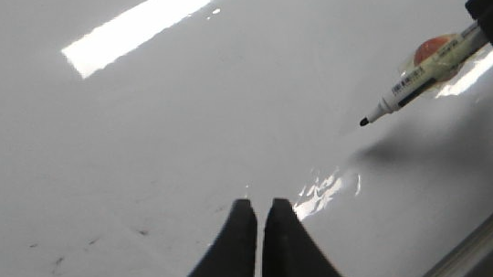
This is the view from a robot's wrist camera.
Estimate the marker located at (439,66)'s real width, not how big it looks in the image. In centimeters, please.
1.4 centimetres
Tell me how far into the scene the marker located at (439,66) sits, measured from the camera.
a. 25.7 centimetres
b. 52.0 centimetres
a.
